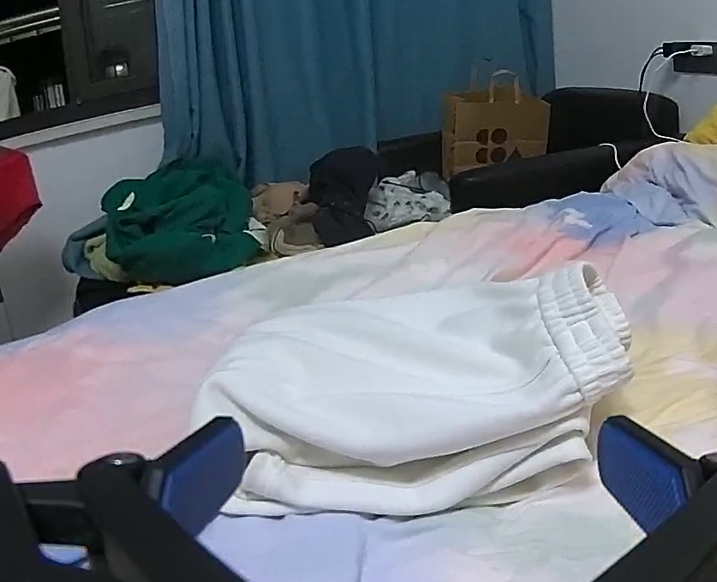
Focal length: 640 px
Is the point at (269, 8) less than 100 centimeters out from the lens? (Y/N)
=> N
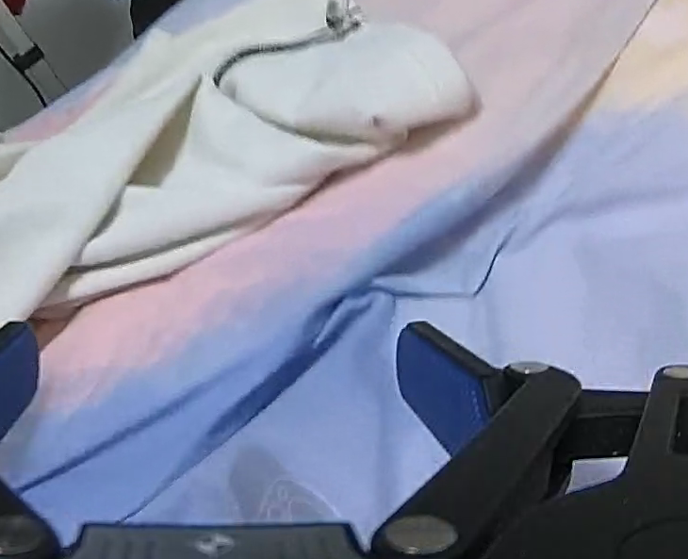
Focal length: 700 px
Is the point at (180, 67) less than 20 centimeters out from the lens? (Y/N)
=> N
